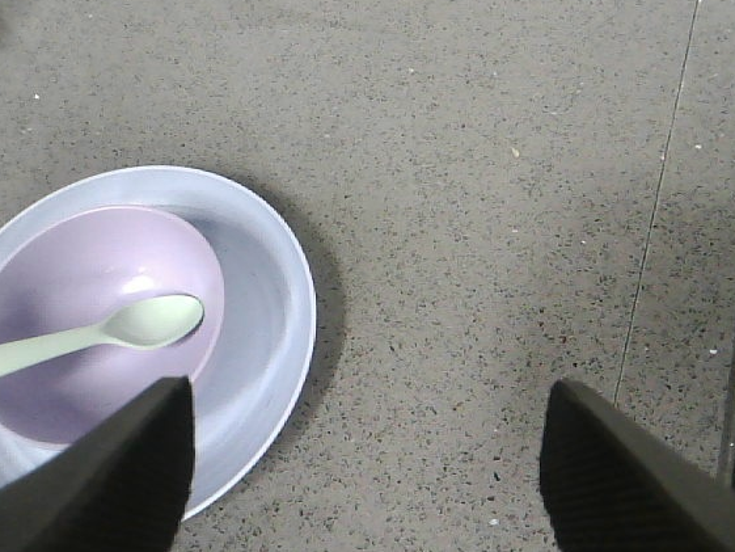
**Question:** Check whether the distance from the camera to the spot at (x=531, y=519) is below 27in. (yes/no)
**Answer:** Yes

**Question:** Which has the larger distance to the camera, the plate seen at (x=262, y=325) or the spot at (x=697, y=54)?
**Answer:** spot at (x=697, y=54)

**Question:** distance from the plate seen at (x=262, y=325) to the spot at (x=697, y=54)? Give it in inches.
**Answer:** 13.6

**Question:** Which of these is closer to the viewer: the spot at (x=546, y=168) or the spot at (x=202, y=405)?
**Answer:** spot at (x=202, y=405)

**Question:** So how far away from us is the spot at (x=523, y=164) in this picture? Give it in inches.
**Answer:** 16.3

